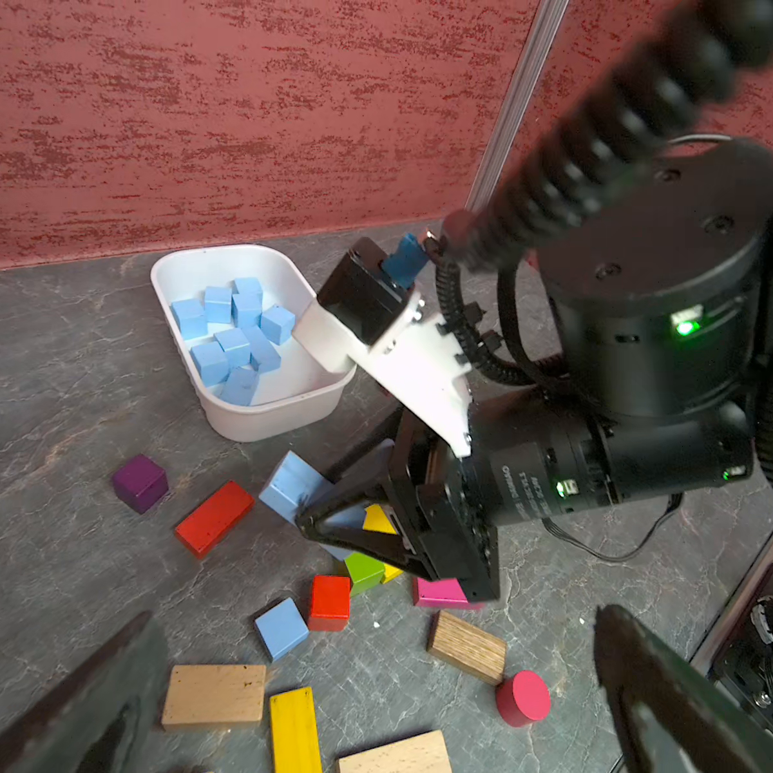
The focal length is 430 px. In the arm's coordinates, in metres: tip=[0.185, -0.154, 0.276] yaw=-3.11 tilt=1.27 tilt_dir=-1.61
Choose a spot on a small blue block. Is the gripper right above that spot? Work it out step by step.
Small blue block: pixel (283, 629)
Spot straight below the gripper: below the picture
Error right in the picture ≈ -0.012 m
Error up in the picture ≈ 0.078 m
Picture right, in the arm's axes = (cos(yaw), sin(yaw)) = (cos(-3.11), sin(-3.11)) = (-1.000, -0.032)
Picture up, in the arm's axes = (-sin(yaw), cos(yaw)) = (0.032, -1.000)
Move = error right × picture right + error up × picture up = -0.012 × (-1.000, -0.032) + 0.078 × (0.032, -1.000) = (0.014, -0.078) m
Target = tip + move = (0.185, -0.154) + (0.014, -0.078) = (0.199, -0.232) m
Length of the move = √(0.014² + (-0.078)²) = 0.079 m
Lined up (within 0.02 m)? 0.079 ≥ 0.02, so no
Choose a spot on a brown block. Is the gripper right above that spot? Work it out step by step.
Brown block: pixel (472, 650)
Spot straight below the gripper: below the picture
Error right in the picture ≈ 0.138 m
Error up in the picture ≈ 0.075 m
Picture right, in the arm's axes = (cos(yaw), sin(yaw)) = (cos(-3.11), sin(-3.11)) = (-1.000, -0.032)
Picture up, in the arm's axes = (-sin(yaw), cos(yaw)) = (0.032, -1.000)
Move = error right × picture right + error up × picture up = 0.138 × (-1.000, -0.032) + 0.075 × (0.032, -1.000) = (-0.136, -0.079) m
Target = tip + move = (0.185, -0.154) + (-0.136, -0.079) = (0.049, -0.233) m
Length of the move = √((-0.136)² + (-0.079)²) = 0.157 m
Lined up (within 0.02 m)? 0.157 ≥ 0.02, so no
